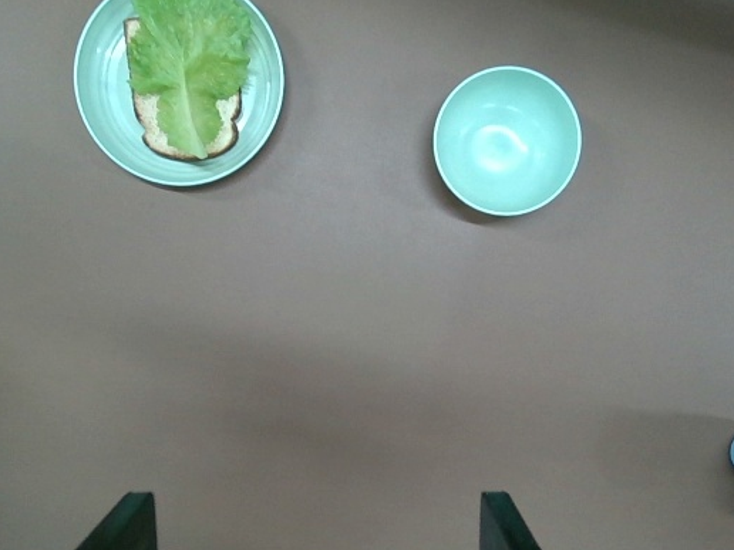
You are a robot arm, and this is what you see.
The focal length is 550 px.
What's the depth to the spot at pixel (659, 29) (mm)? 554mm
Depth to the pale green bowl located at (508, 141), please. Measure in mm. 544mm
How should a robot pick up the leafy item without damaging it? Pinch gently, with very light force.
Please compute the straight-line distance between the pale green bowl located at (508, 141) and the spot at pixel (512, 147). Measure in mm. 7mm
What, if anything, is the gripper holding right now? The gripper is holding nothing; its jaws are open and empty.
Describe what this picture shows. A mint-green plate with a slice of bread topped by a lettuce leaf and an empty mint-green bowl sit on a brownish-grey surface, with two dark gripper jaws at the bottom edge.
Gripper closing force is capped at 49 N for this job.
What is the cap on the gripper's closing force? 49 N
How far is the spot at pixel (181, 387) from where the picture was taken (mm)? 557mm
